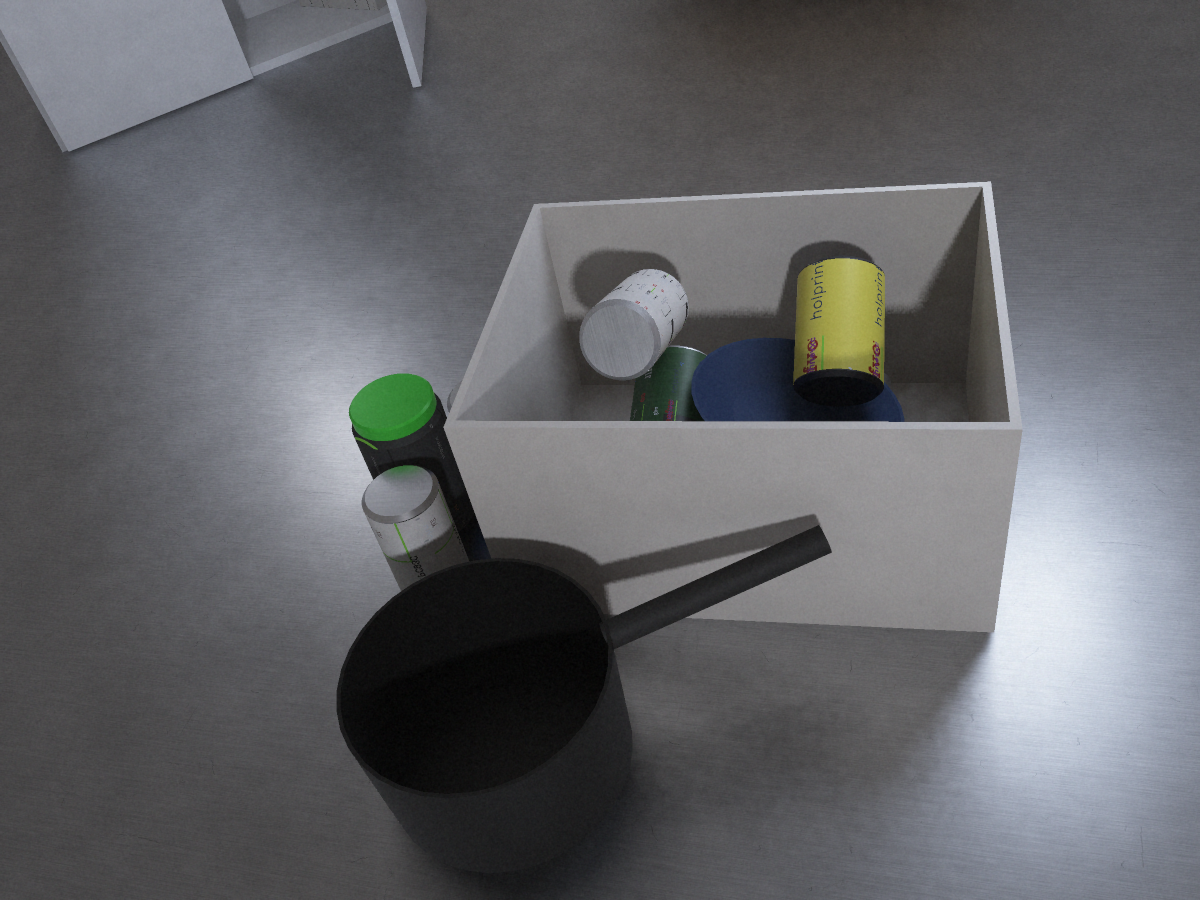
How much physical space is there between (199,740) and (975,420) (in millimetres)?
715

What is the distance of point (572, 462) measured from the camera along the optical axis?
2.621ft

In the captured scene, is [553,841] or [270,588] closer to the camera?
[553,841]

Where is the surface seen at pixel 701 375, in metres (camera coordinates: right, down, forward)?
(0.086, -0.063, 0.921)

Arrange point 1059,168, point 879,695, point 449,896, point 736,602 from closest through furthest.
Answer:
point 449,896 < point 879,695 < point 736,602 < point 1059,168

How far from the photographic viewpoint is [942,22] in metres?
1.609

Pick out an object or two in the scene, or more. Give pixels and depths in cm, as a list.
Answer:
- can (412, 523): 88.4 cm

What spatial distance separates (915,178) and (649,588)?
28.02 inches

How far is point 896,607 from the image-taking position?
0.850 metres

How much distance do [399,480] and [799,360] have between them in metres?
0.349

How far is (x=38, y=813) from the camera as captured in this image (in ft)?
2.881

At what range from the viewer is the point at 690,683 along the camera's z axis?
0.863 meters

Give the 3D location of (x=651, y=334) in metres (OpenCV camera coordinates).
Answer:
(0.040, -0.090, 0.840)

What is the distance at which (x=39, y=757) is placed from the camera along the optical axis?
91.8 cm

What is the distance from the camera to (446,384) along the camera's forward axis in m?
1.189

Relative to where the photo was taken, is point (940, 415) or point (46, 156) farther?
point (46, 156)

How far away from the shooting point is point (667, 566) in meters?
0.865

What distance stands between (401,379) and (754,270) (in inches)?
13.31
